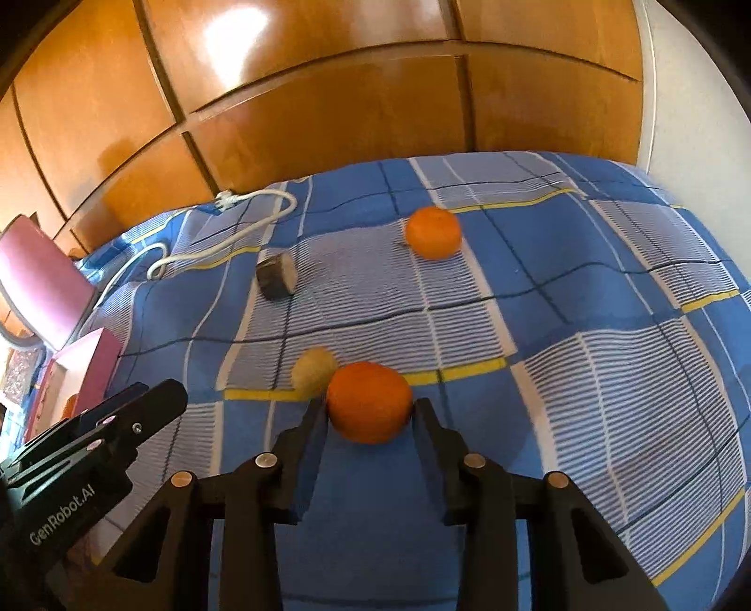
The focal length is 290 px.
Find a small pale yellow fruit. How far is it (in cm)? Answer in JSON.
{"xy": [314, 370], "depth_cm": 14.6}
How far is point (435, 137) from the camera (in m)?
0.33
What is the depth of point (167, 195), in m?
0.35
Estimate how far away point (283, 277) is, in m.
0.20
